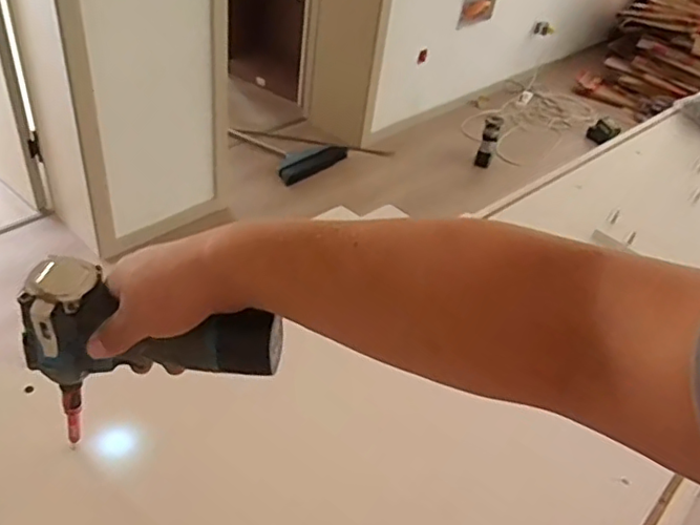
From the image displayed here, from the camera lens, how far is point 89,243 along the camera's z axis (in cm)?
238.2

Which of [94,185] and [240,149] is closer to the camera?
[94,185]

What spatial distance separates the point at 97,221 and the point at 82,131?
343 mm

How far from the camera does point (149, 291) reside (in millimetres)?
422

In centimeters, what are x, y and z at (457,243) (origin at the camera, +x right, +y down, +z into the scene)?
(6.1, -1.1, 36.5)

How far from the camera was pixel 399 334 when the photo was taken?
381 mm

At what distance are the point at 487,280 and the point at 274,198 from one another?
8.136 feet

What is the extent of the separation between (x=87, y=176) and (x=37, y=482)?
6.128ft

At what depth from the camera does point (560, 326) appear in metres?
0.342

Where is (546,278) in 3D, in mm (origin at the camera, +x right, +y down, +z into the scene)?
(106, 9, 348)

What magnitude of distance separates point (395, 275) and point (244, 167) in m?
2.453

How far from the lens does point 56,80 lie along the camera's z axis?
6.882 feet

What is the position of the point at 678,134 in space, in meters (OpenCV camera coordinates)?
(0.948, -0.369, 1.880)

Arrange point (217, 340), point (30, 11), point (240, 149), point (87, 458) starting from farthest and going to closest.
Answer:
point (240, 149), point (30, 11), point (87, 458), point (217, 340)

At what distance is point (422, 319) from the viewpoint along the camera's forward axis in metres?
0.368

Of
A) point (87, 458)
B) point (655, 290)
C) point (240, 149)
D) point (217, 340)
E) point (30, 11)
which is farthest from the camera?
point (240, 149)

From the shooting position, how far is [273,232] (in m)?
0.403

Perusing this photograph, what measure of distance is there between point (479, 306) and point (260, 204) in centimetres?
242.6

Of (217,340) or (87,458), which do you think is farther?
(87,458)

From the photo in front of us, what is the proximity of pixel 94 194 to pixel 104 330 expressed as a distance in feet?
6.606

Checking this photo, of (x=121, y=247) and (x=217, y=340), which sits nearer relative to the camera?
(x=217, y=340)

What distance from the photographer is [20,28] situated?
2.158 m

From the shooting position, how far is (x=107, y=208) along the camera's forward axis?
2309 mm
